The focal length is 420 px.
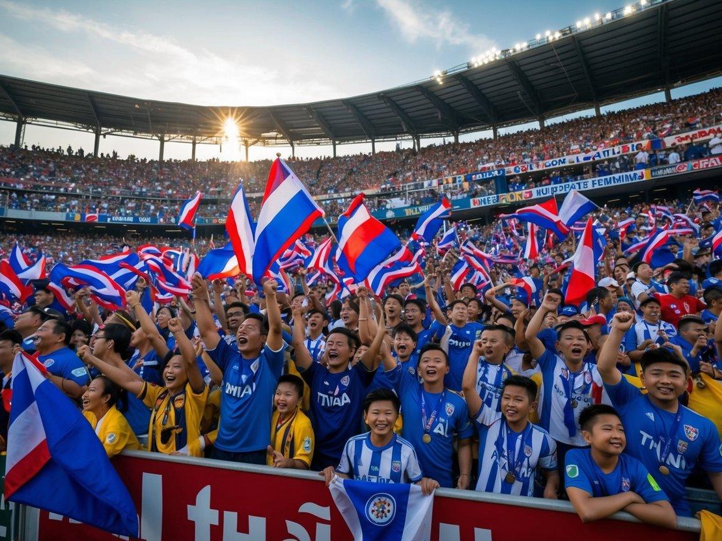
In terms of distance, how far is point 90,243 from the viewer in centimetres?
3297

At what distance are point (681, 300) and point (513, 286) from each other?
2793 mm

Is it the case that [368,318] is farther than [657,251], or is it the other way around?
[657,251]

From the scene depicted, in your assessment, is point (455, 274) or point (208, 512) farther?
point (455, 274)

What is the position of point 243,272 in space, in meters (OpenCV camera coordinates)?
(-1.21, 0.02, 4.35)

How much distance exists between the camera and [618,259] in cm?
782

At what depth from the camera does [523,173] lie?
29032 mm

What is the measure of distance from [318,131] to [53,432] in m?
38.6

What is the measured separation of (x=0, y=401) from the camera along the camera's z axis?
340cm

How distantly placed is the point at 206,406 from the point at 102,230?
38198 mm

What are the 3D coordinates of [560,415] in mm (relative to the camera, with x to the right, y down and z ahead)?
(1550, 1127, 3266)

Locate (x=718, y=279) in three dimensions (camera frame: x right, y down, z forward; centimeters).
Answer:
(451, 11, 530)

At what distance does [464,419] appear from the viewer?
305 centimetres

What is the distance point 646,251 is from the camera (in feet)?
28.6

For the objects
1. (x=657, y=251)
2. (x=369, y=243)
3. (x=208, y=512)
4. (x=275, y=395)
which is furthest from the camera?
(x=657, y=251)

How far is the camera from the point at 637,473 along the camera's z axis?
2274mm

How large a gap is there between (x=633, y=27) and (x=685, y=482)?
28471 millimetres

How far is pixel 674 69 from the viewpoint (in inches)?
1055

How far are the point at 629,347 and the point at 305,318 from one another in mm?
4605

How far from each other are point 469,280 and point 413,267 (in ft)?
9.86

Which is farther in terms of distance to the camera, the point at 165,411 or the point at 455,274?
the point at 455,274

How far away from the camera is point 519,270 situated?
11491 mm

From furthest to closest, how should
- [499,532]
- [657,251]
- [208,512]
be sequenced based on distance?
[657,251], [208,512], [499,532]
